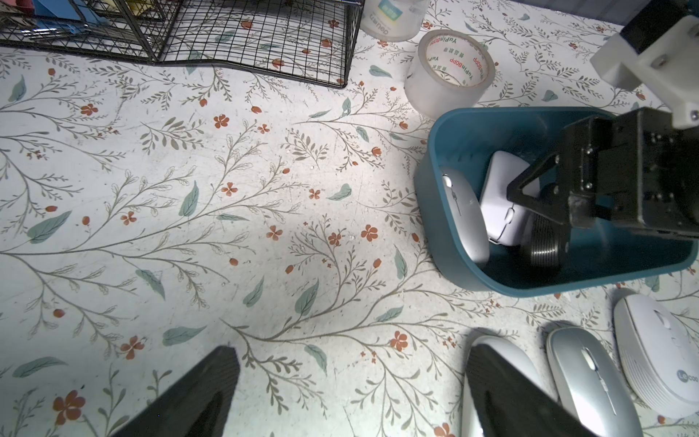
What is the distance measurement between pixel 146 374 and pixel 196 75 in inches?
11.17

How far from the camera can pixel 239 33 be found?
0.314 meters

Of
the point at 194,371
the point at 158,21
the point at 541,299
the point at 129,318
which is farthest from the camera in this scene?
the point at 158,21

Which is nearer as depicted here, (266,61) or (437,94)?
(437,94)

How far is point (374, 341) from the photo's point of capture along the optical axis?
213 millimetres

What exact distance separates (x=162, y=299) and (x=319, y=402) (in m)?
0.150

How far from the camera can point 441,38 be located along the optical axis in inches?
11.87

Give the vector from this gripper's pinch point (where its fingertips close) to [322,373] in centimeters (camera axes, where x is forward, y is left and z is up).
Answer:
(10.5, 2.2, -6.9)

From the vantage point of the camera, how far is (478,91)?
0.908ft

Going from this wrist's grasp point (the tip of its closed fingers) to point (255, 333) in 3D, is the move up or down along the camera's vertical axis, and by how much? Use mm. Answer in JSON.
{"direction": "down", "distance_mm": 40}

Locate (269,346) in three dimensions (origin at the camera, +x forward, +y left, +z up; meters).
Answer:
(0.201, 0.065, -0.099)

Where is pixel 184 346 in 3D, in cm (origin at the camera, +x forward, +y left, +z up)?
(19.3, 13.0, -9.5)

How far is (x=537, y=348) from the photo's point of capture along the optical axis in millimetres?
231

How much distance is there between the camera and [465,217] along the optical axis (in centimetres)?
22.0

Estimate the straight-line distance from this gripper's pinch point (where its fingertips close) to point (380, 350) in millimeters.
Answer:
132

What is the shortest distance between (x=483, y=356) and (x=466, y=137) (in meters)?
0.228

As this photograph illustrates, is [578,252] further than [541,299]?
Yes

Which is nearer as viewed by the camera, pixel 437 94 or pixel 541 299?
pixel 541 299

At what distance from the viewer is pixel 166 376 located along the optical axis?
185mm

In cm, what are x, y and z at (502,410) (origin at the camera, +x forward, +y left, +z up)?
(7.5, -4.7, -5.5)

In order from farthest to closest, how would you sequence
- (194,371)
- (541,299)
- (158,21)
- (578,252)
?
(158,21), (578,252), (541,299), (194,371)

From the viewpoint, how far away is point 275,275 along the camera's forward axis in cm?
22.1

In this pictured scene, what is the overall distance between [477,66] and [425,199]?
0.643ft

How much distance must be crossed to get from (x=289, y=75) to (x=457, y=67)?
0.221 metres

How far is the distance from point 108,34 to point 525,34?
0.579 meters

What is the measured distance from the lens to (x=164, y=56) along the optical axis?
0.283 m

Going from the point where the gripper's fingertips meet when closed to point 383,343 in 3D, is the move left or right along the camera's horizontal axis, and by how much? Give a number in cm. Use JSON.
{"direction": "right", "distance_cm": 3.0}
